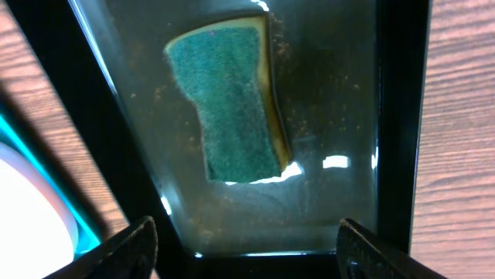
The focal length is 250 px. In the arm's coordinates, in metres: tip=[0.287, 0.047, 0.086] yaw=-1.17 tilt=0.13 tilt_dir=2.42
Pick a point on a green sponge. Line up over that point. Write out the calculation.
Green sponge: pixel (217, 54)
Spot straight below the gripper: (258, 147)
Offset right in the picture ≈ -0.023 m
Offset up in the picture ≈ 0.053 m
Picture right, in the arm's axes = (cos(yaw), sin(yaw)) = (cos(-1.17), sin(-1.17)) = (0.390, -0.921)
Picture up, in the arm's axes = (-sin(yaw), cos(yaw)) = (0.921, 0.390)
Move = offset right × picture right + offset up × picture up = -0.023 × (0.390, -0.921) + 0.053 × (0.921, 0.390) = (0.040, 0.042) m
Target = tip + move = (0.287, 0.047) + (0.040, 0.042) = (0.327, 0.089) m
Distance to move = √(0.040² + 0.042²) = 0.058 m
Lined up to begin with (within 0.02 m)? 0.058 ≥ 0.02, so no
